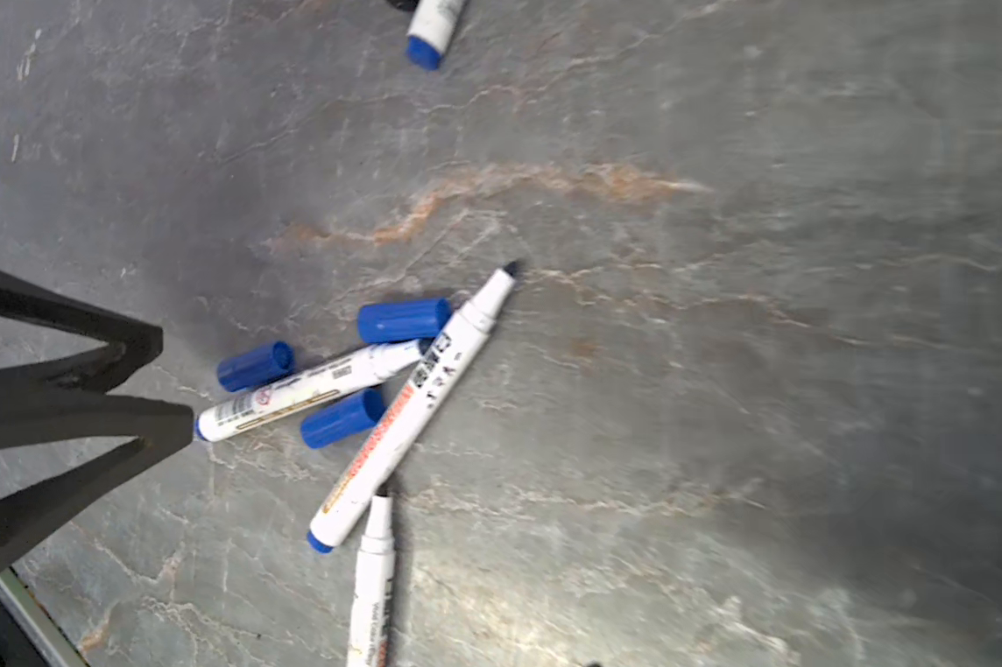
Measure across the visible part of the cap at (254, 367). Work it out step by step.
Actual size: about 3.6 cm
Opposite edges: (218, 381), (292, 354)
Size in pixels = sqrt((292 - 218)^2 + (381 - 354)^2) = 79 px
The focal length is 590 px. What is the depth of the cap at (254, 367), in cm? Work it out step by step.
Distance from the camera = focal length * actual size / size in pixels = 590 * 3.6 / 79 = 26.9 cm
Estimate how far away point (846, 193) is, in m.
0.155
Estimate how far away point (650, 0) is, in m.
0.183
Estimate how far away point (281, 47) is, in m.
0.266
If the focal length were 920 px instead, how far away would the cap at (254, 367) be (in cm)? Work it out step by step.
Distance from the camera = focal length * actual size / size in pixels = 920 * 3.6 / 79 = 41.9 cm
